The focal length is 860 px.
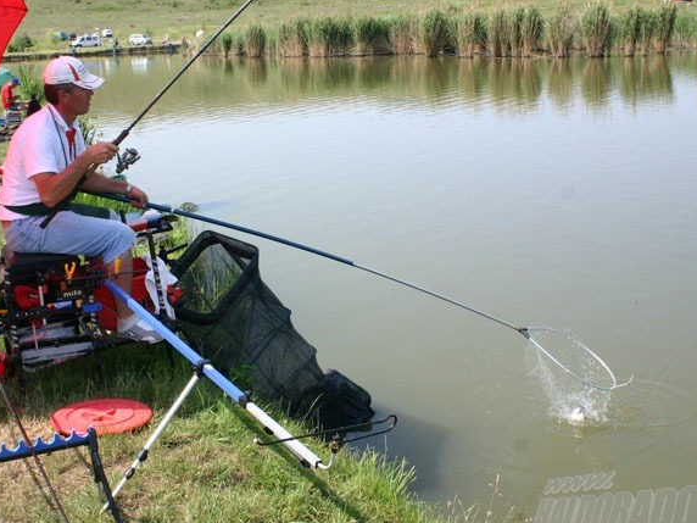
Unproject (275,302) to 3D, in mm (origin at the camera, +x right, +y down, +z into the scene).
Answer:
(-422, 241, 4964)

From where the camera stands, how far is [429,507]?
4359 millimetres

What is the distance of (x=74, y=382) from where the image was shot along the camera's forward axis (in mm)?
4713

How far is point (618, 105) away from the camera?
17824 mm

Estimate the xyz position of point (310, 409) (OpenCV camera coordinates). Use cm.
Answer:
(-22, 84, 486)

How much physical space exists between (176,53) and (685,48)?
3227cm

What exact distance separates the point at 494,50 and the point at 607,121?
48.0ft

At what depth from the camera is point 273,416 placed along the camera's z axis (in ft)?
15.0

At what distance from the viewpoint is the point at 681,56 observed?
88.4ft

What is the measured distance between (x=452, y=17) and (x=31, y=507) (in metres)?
30.5

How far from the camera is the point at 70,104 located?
4270mm

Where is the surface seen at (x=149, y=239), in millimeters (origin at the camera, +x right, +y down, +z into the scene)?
(-1088, -120, 4636)

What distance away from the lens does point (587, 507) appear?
15.1ft

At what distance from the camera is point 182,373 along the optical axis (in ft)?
15.9

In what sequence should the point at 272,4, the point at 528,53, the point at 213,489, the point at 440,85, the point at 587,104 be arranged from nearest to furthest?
the point at 213,489
the point at 587,104
the point at 440,85
the point at 528,53
the point at 272,4

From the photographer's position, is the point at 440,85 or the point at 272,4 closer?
the point at 440,85

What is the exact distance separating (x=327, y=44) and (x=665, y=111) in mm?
20778

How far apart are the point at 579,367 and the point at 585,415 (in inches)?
22.1

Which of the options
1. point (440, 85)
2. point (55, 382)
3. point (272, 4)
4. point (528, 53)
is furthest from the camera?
point (272, 4)

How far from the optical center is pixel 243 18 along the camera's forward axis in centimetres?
5444

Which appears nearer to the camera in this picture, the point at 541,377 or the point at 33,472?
the point at 33,472

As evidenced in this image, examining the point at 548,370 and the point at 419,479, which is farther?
the point at 548,370

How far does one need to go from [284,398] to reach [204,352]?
52cm
